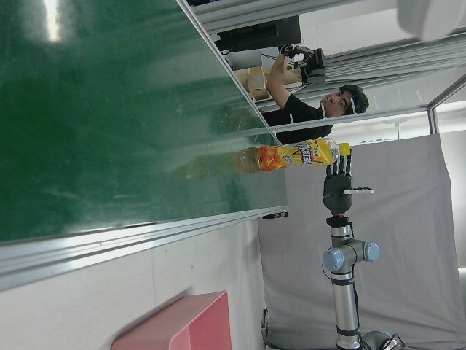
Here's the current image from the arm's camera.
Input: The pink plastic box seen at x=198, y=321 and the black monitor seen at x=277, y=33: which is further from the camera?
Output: The black monitor
